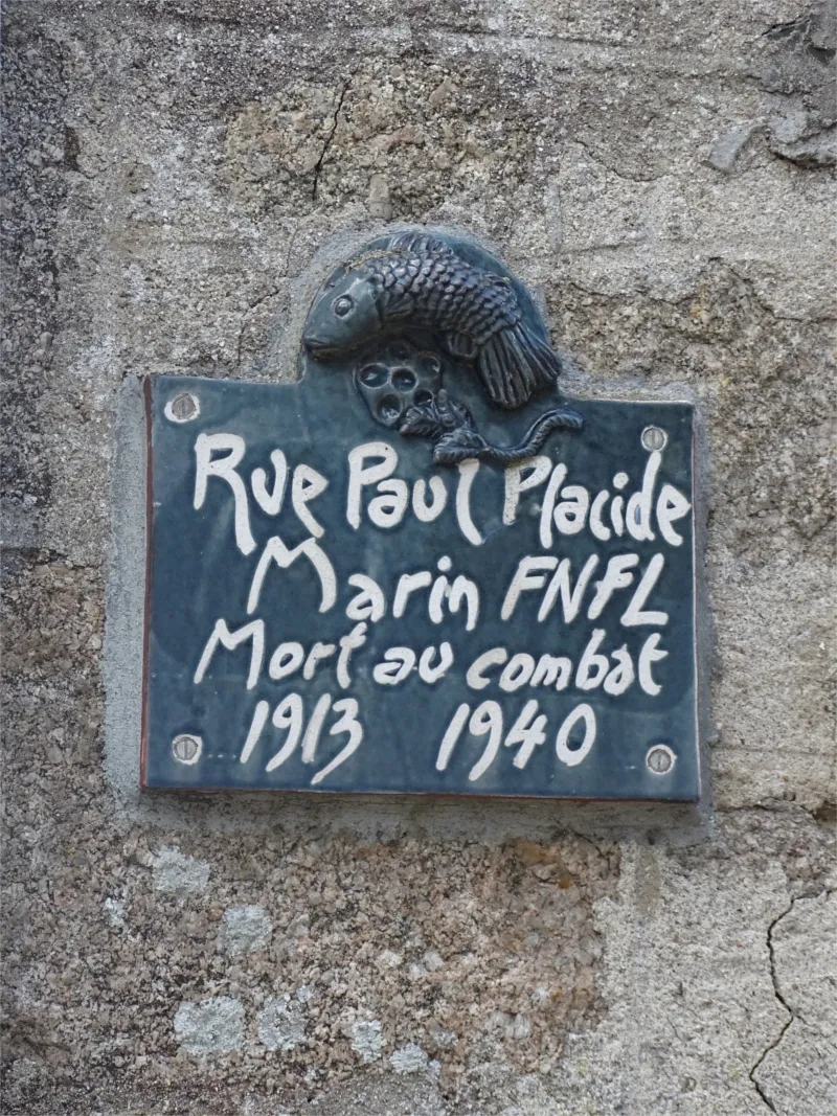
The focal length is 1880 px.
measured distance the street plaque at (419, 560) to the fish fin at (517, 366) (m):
0.104
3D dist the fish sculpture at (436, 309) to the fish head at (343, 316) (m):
0.044
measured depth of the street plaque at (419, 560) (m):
0.879
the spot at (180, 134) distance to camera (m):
0.908
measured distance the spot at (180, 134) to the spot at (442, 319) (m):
0.157
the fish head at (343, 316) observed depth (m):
0.883
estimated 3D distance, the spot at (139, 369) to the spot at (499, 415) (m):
0.173
